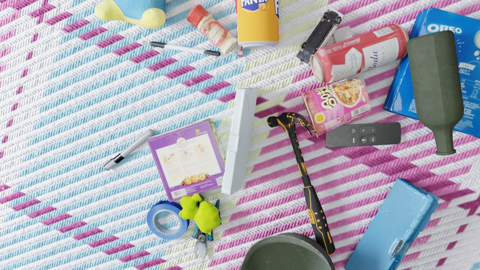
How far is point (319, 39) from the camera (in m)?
0.650
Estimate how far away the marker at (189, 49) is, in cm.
71.8
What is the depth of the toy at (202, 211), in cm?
73.4
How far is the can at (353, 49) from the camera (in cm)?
63.6
